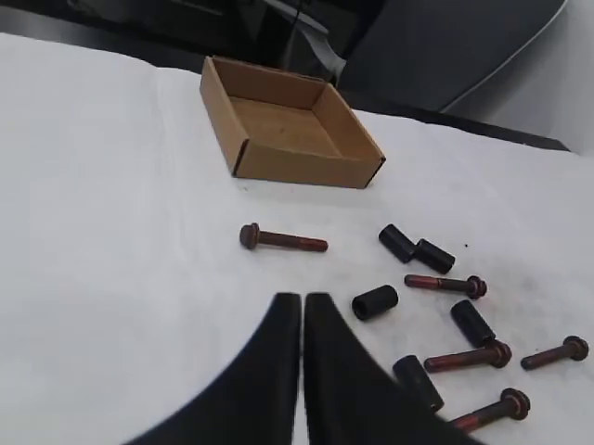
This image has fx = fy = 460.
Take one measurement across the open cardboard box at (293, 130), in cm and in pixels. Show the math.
Actual span: about 17.6 cm
Edges: (208, 113), (379, 147)
Apparent span = sqrt((379 - 208)^2 + (147 - 113)^2) = 174 px
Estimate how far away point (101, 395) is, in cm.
22.8
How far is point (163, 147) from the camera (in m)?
0.401
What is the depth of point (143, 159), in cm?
37.7
